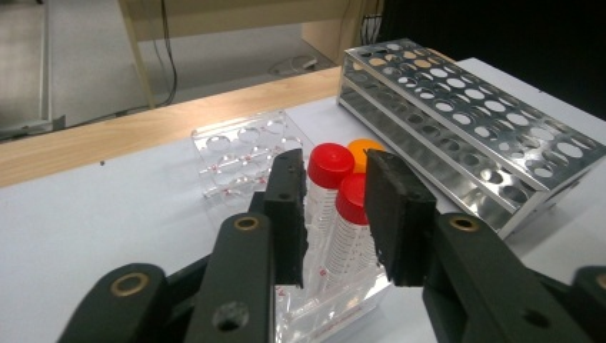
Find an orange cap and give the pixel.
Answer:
[365, 147]

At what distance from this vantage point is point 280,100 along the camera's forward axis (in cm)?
44.2

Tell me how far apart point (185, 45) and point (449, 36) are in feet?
5.484

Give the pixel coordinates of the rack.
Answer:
(243, 143)

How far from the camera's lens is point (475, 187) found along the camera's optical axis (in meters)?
0.269

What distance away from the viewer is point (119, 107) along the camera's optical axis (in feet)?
5.052

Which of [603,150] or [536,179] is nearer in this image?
[536,179]

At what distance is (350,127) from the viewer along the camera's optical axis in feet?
1.224

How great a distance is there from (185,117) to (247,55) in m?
1.824

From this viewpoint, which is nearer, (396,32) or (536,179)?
(536,179)

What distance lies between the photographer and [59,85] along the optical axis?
5.384 ft

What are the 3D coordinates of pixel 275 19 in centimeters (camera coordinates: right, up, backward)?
(-13.5, 74.4, -151.0)

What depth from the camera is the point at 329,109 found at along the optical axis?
0.398m

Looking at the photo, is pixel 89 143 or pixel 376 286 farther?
pixel 89 143

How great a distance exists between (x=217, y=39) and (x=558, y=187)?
2348 mm

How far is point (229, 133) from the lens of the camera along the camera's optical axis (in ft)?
0.771

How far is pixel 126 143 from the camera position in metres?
0.352

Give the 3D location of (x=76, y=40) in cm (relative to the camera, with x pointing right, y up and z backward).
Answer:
(-149.6, 86.6, -203.4)

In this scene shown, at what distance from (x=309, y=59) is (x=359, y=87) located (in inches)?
72.85
